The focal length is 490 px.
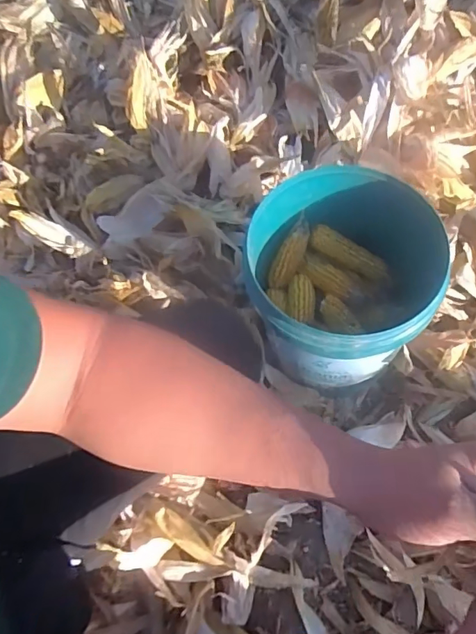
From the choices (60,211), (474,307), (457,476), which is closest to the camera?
(457,476)

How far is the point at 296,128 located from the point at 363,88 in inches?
6.47

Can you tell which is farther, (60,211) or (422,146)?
(60,211)

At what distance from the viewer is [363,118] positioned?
3.173 feet

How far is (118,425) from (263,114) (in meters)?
0.892

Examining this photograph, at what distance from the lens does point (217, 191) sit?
1063 millimetres

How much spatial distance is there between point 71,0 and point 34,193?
780 mm

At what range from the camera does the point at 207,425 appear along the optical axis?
1.199 ft

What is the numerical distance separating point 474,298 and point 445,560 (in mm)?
820

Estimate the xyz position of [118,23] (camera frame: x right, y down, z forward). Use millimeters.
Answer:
(-339, -859, 1430)

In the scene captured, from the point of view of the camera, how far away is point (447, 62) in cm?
89.5

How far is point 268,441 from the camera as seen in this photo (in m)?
0.358

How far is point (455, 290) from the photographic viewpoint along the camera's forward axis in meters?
1.013

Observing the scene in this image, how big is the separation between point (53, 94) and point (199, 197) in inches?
21.64

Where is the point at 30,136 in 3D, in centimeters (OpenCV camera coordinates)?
(-47.4, -42.8, 119.7)

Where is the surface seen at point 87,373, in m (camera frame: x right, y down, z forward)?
(-0.107, 0.040, 0.385)

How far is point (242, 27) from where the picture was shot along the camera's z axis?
1.154 metres

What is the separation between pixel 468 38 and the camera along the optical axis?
3.036ft

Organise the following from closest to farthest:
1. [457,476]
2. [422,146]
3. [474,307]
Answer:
[457,476] → [422,146] → [474,307]

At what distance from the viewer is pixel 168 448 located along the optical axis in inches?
14.93

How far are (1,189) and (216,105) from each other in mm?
519

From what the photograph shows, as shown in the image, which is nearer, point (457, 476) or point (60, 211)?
point (457, 476)
